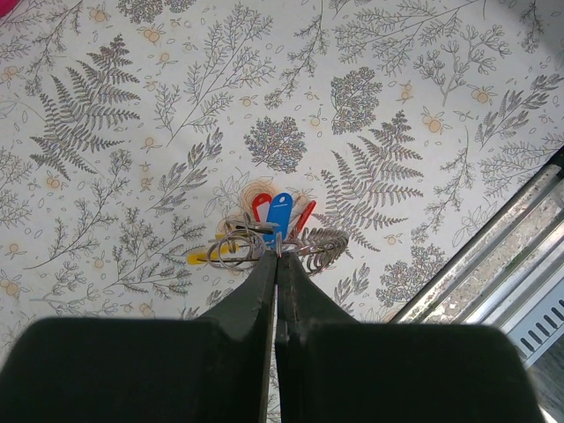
1. How far from the camera would you say the surface at [337, 200] is? Use a full sentence.
The camera is separated from the surface at [337, 200] by 35 cm.
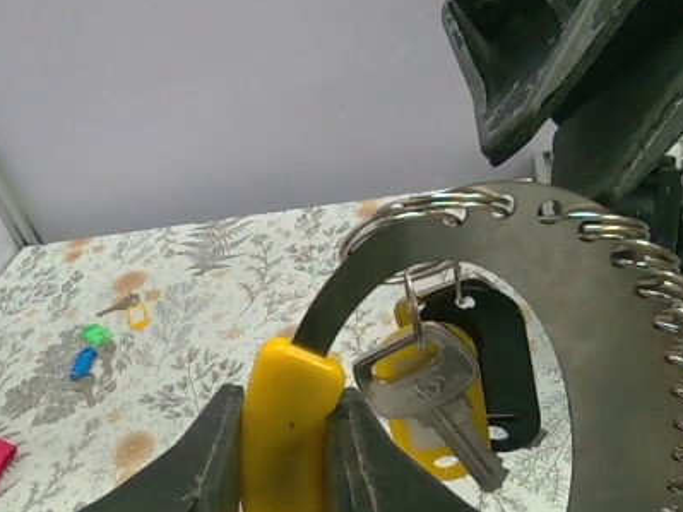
2. How far from the camera would you say the surface at [201, 55] is? Use a full sentence.
The camera is separated from the surface at [201, 55] by 80 cm.
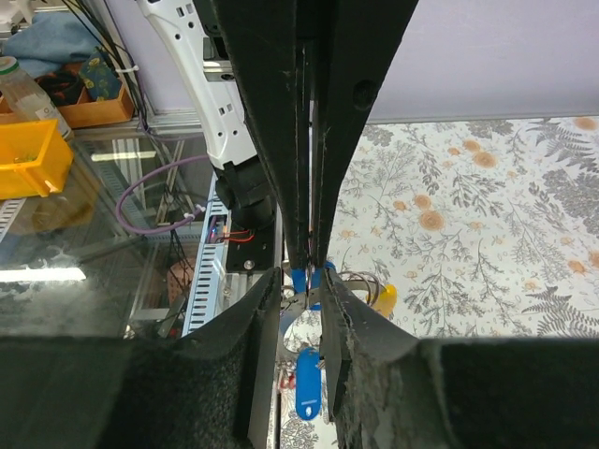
3. How far from the camera would you say the surface at [21, 134] is? Use a full sentence.
The camera is separated from the surface at [21, 134] by 65 cm.
